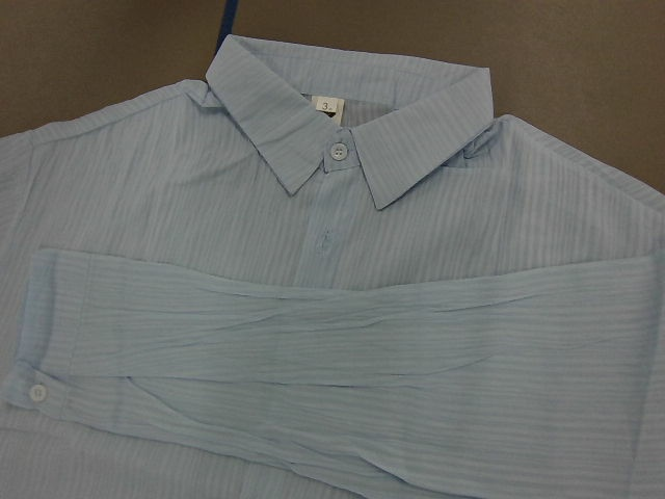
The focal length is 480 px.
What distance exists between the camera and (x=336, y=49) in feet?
1.212

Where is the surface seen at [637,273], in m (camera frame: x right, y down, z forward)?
(0.197, 0.017, 0.311)

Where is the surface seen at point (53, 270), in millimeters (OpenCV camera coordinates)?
(-214, 17, 367)

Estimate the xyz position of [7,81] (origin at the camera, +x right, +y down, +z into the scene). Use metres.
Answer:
(-0.277, -0.141, 0.406)

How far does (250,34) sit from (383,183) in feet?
0.541

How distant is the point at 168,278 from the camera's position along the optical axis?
0.353m

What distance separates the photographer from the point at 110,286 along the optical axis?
14.07 inches

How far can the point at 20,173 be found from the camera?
0.385m

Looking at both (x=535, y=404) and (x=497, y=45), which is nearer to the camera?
(x=535, y=404)

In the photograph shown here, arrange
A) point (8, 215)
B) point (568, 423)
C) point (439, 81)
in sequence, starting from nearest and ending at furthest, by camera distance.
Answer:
point (568, 423) < point (439, 81) < point (8, 215)

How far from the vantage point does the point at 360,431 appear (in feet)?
1.034

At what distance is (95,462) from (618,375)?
1.162 feet

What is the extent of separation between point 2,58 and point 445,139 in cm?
38.0

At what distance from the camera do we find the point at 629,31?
13.51 inches

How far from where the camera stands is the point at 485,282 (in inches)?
12.69

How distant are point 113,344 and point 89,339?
20mm

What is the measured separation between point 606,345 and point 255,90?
0.302 m

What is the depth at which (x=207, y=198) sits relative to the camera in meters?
0.362

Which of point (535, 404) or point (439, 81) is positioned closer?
point (535, 404)

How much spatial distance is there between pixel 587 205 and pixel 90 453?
0.382m

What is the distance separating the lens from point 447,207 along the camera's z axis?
0.335 metres

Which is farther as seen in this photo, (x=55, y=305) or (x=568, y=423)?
(x=55, y=305)

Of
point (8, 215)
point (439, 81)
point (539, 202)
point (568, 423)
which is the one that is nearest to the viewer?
point (568, 423)
